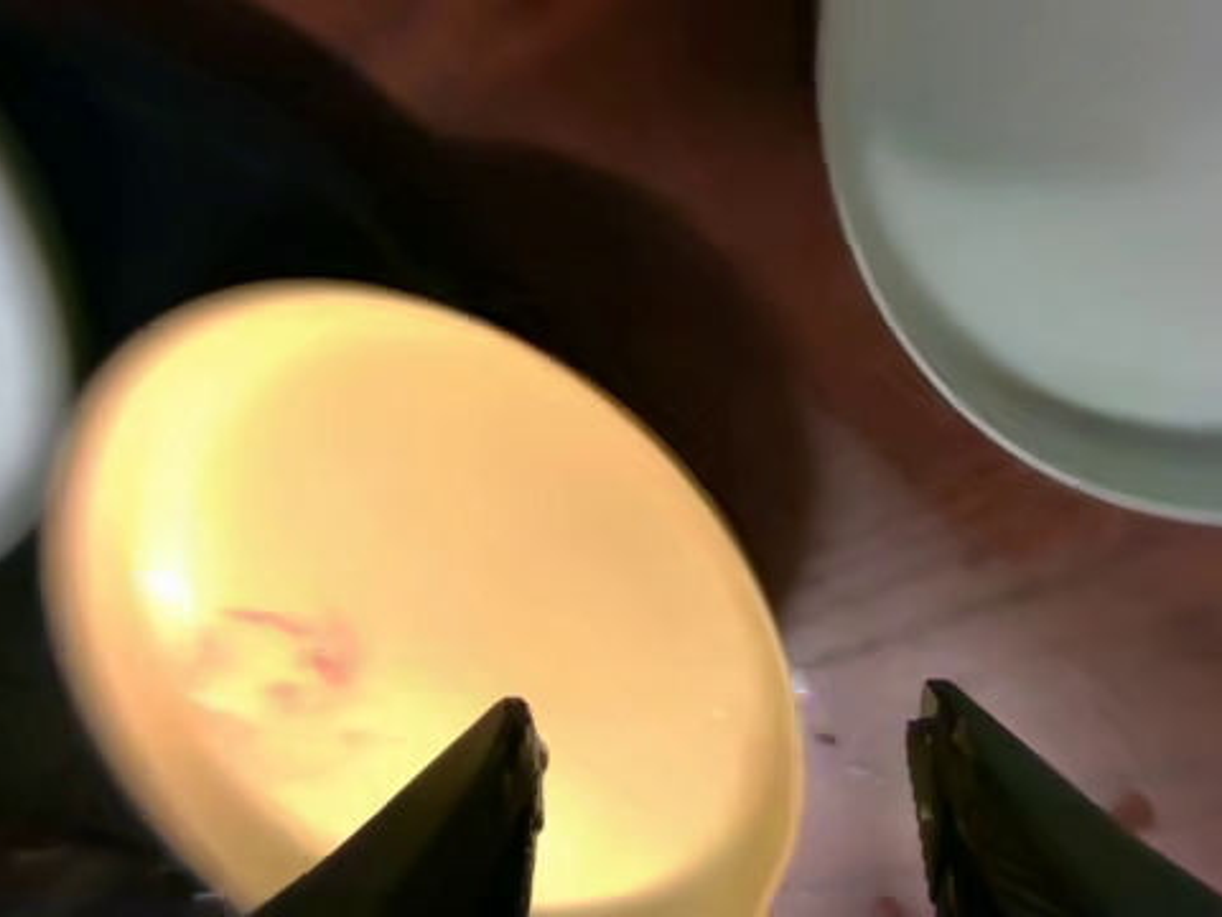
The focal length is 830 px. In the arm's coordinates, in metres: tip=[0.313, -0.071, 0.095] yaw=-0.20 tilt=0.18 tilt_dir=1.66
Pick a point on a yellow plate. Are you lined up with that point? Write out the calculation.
Yellow plate: at (383, 587)
Going straight down, the gripper lands at: (730, 491)
Gap right in the picture ≈ -0.085 m
Gap up in the picture ≈ -0.025 m
Picture right, in the arm's axes = (cos(yaw), sin(yaw)) = (cos(-0.20), sin(-0.20)) = (0.980, -0.199)
Picture up, in the arm's axes = (-sin(yaw), cos(yaw)) = (0.199, 0.980)
Move = gap right × picture right + gap up × picture up = -0.085 × (0.980, -0.199) + (-0.025) × (0.199, 0.980) = (-0.088, -0.008) m
New position = tip + move = (0.313, -0.071) + (-0.088, -0.008) = (0.225, -0.079) m
Distance to move = √((-0.088)² + (-0.008)²) = 0.088 m
Lined up (within 0.02 m)? 0.088 ≥ 0.02, so no
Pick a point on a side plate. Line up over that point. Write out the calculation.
Side plate: at (1197, 230)
Going straight down, the gripper lands at: (730, 491)
Gap right in the picture ≈ 0.094 m
Gap up in the picture ≈ 0.061 m
Picture right, in the arm's axes = (cos(yaw), sin(yaw)) = (cos(-0.20), sin(-0.20)) = (0.980, -0.199)
Picture up, in the arm's axes = (-sin(yaw), cos(yaw)) = (0.199, 0.980)
Move = gap right × picture right + gap up × picture up = 0.094 × (0.980, -0.199) + 0.061 × (0.199, 0.980) = (0.104, 0.041) m
New position = tip + move = (0.313, -0.071) + (0.104, 0.041) = (0.417, -0.030) m
Distance to move = √(0.104² + 0.041²) = 0.112 m
Lined up before the move (within 0.02 m)? 0.112 ≥ 0.02, so no
